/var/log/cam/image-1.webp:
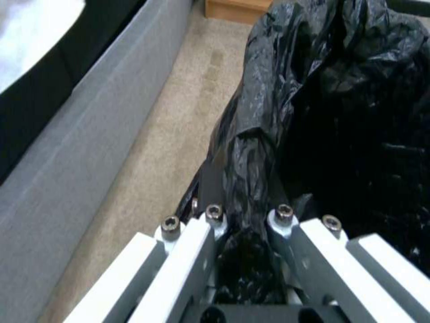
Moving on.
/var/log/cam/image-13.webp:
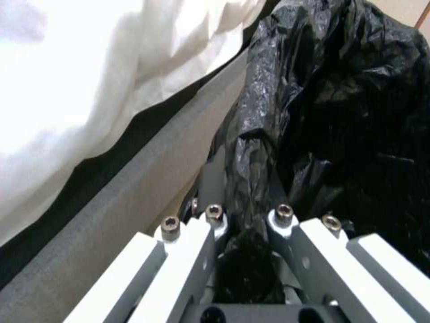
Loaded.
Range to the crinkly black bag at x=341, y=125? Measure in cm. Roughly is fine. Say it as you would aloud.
Eighteen centimetres.

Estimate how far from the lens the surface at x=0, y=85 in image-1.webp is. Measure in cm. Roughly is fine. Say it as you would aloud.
Twenty-one centimetres.

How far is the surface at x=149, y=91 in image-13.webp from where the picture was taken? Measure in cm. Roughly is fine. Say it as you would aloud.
Twenty-eight centimetres.

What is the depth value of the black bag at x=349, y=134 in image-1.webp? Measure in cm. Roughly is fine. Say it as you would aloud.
Nineteen centimetres.

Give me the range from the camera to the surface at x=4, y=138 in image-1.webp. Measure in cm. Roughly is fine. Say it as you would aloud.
Twenty-eight centimetres.

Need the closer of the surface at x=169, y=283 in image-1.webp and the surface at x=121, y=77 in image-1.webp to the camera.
The surface at x=169, y=283 in image-1.webp.

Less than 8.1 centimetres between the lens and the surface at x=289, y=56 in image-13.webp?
Nope.

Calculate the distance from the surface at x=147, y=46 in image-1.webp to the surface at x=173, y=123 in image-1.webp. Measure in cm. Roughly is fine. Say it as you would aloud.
Sixteen centimetres.

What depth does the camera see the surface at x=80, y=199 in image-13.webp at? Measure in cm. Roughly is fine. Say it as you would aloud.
Thirty centimetres.

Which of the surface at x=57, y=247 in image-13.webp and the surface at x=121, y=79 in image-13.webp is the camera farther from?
The surface at x=57, y=247 in image-13.webp.

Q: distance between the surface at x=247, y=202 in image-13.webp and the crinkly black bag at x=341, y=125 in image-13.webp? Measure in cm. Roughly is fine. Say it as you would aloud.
Thirteen centimetres.

